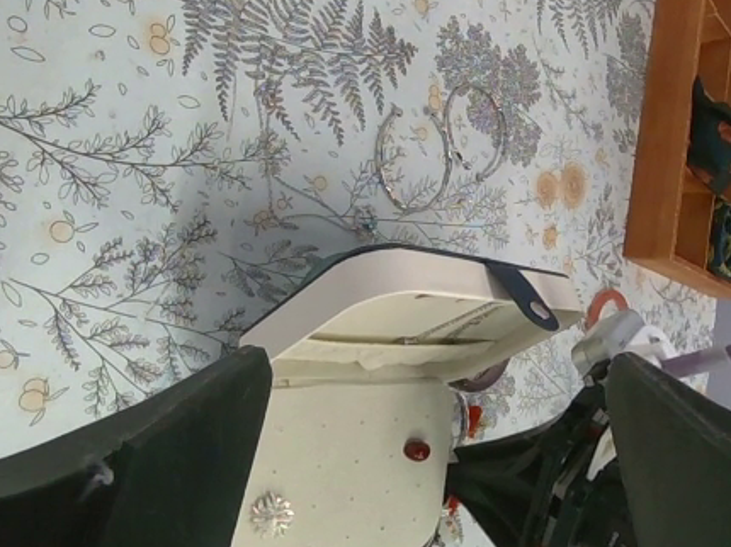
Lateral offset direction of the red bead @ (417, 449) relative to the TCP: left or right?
Left.
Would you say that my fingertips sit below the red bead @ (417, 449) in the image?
No.
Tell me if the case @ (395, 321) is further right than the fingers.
No.
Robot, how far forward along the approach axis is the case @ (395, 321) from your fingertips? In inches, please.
Around 4.2in.
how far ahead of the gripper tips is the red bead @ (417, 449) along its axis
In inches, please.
Around 3.4in.
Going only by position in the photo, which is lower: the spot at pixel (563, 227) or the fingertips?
The fingertips.
